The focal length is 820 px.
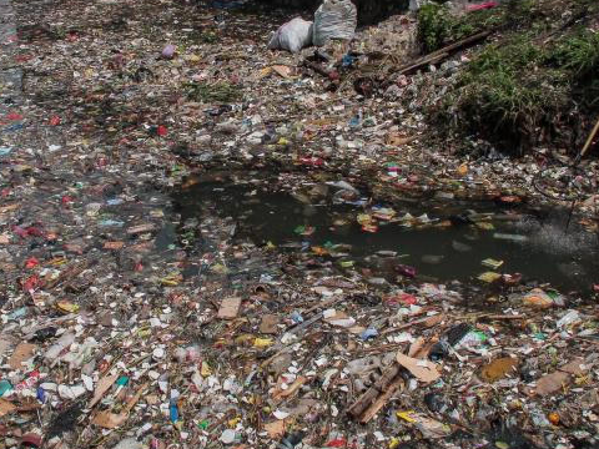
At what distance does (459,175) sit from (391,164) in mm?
488

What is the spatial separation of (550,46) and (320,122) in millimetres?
1756

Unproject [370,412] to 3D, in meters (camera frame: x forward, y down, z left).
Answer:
(3.42, 0.76, -0.28)

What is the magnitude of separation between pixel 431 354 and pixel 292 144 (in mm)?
2762

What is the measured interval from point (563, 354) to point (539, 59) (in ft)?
9.38

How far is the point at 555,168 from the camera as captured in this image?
5373mm

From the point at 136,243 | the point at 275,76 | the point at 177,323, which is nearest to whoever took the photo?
the point at 177,323

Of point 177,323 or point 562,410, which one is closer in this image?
point 562,410

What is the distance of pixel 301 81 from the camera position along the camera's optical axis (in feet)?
23.6

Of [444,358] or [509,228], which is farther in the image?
[509,228]

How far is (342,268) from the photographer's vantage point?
4489 mm

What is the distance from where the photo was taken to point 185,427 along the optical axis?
3.41 meters

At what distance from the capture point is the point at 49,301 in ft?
13.9

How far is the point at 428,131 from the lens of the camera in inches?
237

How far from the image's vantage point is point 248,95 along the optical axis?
7005 mm

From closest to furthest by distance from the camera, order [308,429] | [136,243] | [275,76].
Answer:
1. [308,429]
2. [136,243]
3. [275,76]

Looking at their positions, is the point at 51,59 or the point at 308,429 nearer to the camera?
the point at 308,429

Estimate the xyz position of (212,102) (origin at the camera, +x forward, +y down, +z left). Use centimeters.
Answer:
(695, -105, 75)

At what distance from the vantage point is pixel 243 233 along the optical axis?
4.93 m

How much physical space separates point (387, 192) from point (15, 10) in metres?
7.57

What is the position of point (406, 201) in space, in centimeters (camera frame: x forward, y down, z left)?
(523, -15, -66)

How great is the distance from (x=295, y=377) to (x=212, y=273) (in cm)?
103

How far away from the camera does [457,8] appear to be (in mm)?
7341
